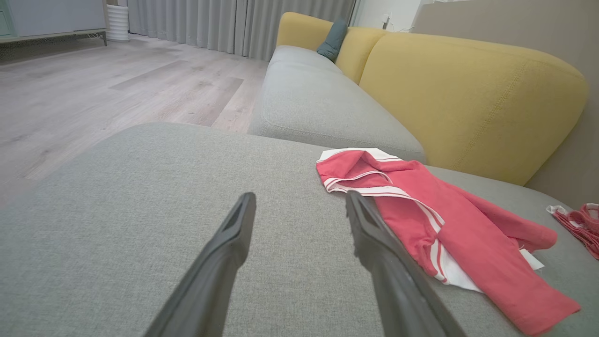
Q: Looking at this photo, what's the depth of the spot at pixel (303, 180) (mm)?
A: 345
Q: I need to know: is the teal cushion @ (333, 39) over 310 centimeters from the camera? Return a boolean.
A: false
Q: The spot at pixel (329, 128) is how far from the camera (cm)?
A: 66.4
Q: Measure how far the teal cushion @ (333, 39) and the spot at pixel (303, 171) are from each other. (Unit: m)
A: 2.314
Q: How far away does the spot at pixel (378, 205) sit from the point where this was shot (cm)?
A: 31.1
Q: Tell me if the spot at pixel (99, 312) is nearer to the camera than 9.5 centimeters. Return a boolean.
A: false
